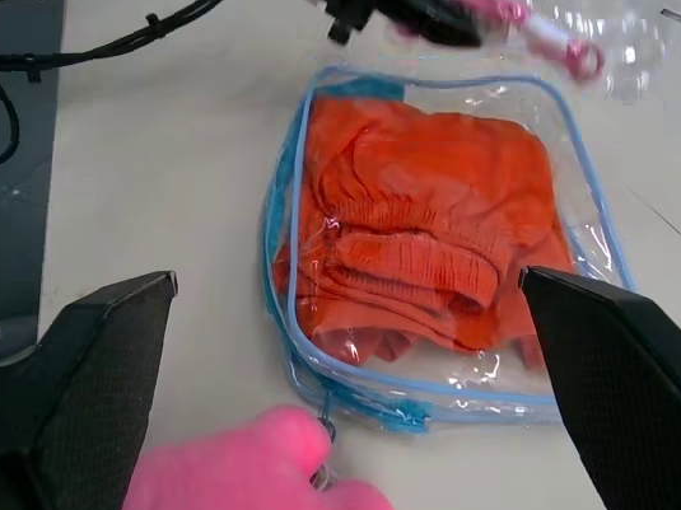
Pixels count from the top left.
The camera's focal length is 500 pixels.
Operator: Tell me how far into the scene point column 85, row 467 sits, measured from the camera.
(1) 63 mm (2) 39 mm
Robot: 1
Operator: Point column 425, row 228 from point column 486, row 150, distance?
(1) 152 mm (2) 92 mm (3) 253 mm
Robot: 2
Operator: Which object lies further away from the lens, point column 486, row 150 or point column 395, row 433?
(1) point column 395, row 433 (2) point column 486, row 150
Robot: 2
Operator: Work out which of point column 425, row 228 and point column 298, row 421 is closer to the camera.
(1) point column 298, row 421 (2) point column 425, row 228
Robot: 1
